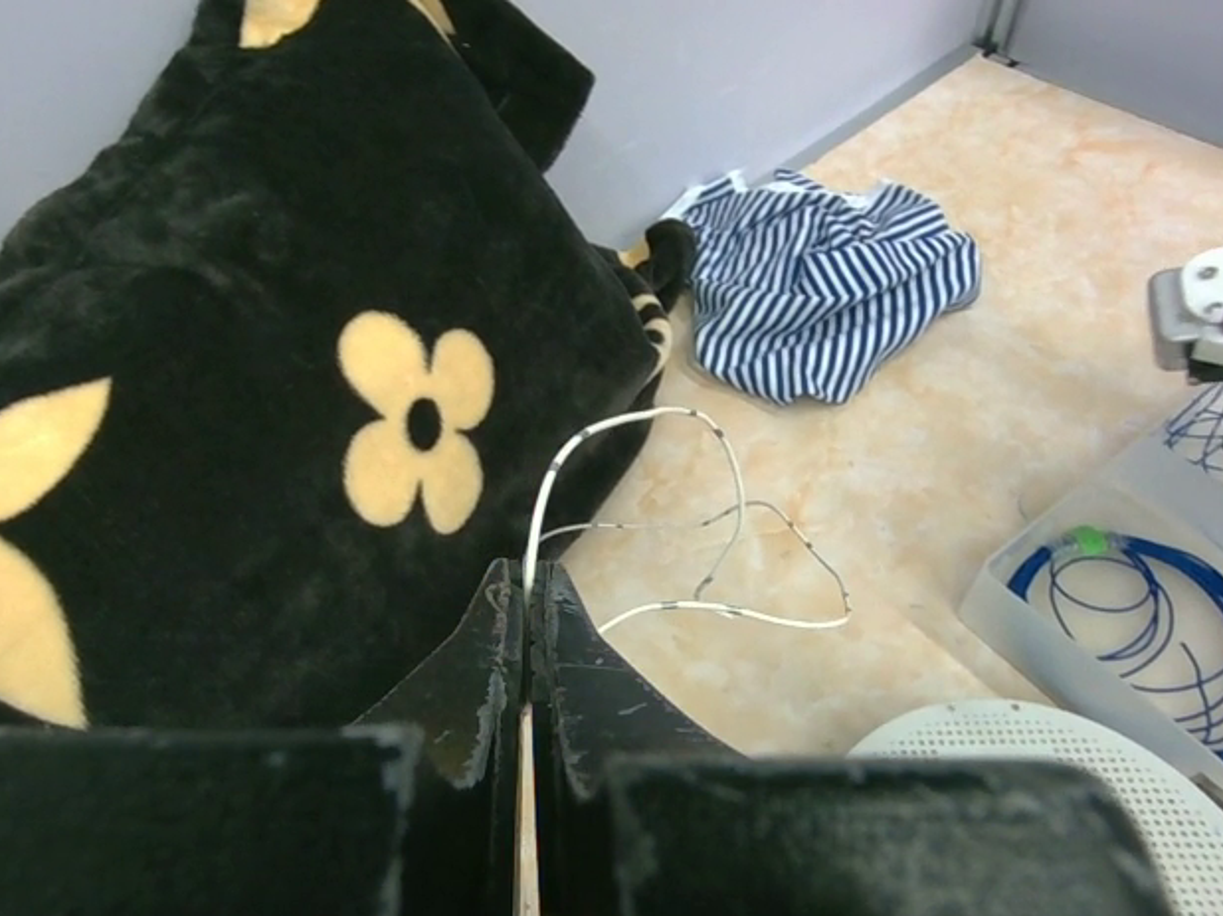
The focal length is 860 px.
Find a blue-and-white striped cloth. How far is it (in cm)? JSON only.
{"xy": [834, 268], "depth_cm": 62.9}
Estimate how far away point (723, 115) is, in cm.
72.4
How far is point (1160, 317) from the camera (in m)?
0.367
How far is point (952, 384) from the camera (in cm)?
61.0
